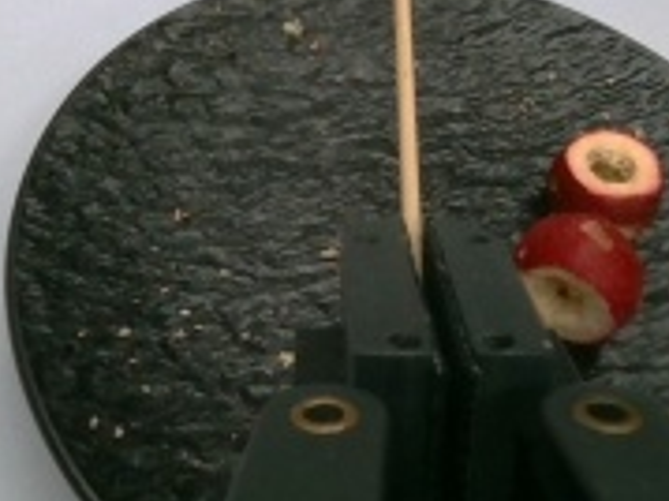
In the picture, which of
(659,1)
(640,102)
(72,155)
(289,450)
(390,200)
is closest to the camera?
(289,450)

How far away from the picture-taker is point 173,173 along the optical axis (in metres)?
0.205

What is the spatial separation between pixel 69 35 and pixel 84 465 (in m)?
0.150

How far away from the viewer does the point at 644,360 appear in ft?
0.660

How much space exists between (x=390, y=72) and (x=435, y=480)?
177mm

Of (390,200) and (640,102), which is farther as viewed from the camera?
(640,102)

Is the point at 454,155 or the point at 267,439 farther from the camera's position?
the point at 454,155

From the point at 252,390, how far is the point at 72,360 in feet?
0.126

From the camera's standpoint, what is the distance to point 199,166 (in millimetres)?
209

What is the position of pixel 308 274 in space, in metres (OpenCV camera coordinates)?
(-0.006, 0.006, 0.200)

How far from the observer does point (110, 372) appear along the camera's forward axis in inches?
6.61

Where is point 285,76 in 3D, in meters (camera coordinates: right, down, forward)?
(-0.014, -0.050, 0.233)

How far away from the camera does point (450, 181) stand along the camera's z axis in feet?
0.743

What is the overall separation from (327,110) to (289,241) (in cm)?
4.7

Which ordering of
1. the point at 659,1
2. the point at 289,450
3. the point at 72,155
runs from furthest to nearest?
the point at 659,1 → the point at 72,155 → the point at 289,450

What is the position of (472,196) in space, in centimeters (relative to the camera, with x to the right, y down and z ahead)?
(3.8, -1.5, 22.5)

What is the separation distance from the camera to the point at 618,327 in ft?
0.616

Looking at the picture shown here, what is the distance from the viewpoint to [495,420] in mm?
76

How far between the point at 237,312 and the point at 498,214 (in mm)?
79

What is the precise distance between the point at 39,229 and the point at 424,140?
10.9 cm

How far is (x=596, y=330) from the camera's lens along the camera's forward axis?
0.190 meters

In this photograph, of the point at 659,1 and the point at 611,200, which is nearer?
the point at 611,200

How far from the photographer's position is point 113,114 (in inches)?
8.14
